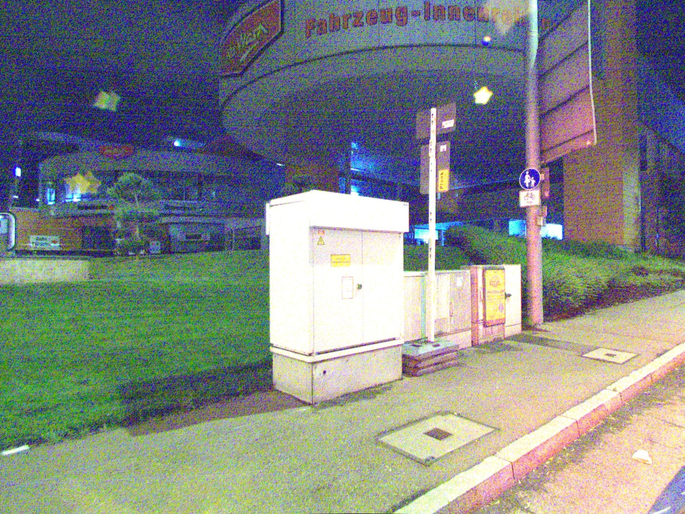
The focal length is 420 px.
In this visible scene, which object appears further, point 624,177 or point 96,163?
point 96,163

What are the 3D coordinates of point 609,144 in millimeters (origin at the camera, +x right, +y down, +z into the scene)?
(15334, -6169, 23723)

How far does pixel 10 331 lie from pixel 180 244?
65125mm

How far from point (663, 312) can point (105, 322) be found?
36.9 feet

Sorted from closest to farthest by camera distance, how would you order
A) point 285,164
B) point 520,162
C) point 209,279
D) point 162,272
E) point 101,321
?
point 101,321 → point 209,279 → point 162,272 → point 520,162 → point 285,164

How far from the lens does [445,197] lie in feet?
163

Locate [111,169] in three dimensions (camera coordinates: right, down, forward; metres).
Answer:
(-25.94, -9.46, 48.65)

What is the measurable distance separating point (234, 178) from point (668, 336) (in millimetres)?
56103

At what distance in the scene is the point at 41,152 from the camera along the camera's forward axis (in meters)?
55.2

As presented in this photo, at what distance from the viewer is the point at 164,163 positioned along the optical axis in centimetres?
4865

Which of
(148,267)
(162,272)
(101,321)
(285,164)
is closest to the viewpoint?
(101,321)

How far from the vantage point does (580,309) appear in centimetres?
988

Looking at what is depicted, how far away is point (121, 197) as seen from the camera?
12.8 meters

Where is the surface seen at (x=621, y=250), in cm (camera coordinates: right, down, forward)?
(1392, -31, 2068)

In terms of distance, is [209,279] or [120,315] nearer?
[120,315]

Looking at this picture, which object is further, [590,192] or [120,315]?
[590,192]

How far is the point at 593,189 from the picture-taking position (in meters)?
24.5

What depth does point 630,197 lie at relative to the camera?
77.6ft

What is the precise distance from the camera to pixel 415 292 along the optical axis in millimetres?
5437

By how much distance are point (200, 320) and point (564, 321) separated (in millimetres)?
6863

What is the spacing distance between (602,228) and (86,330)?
1036 inches

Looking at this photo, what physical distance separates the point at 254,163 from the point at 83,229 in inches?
995

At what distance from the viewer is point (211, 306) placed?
6.81m
